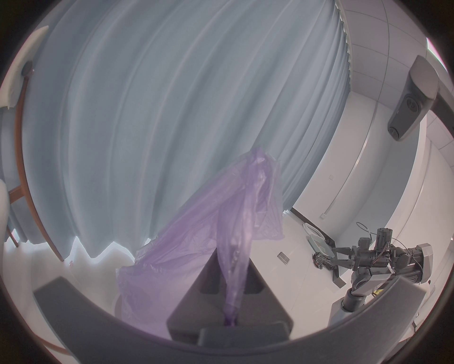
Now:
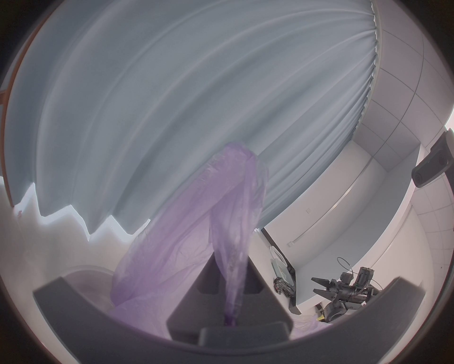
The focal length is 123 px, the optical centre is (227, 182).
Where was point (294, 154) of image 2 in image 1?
[291, 130]
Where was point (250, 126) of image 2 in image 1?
[233, 126]
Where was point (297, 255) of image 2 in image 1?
[332, 225]
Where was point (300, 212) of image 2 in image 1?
[323, 181]
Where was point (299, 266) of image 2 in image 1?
[336, 236]
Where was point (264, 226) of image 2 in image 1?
[293, 205]
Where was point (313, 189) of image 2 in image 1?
[330, 154]
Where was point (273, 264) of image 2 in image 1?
[309, 240]
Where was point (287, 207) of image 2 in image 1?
[309, 180]
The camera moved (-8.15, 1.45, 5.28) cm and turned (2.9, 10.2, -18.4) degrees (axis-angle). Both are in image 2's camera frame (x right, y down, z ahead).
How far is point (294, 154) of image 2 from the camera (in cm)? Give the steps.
Same point in image 1: (291, 130)
Lens distortion: too large to triangulate
Estimated depth ≈ 75.0 cm
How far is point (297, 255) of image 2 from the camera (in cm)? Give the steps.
Same point in image 1: (332, 225)
Lens distortion: too large to triangulate
Estimated depth ≈ 179.8 cm
